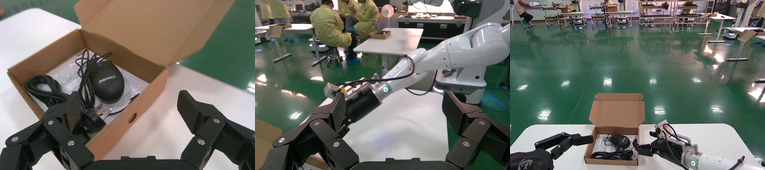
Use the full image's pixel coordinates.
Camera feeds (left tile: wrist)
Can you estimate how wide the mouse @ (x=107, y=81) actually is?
5.8 cm
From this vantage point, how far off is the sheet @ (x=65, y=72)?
35.3 cm
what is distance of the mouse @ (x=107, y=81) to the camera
27.7 cm
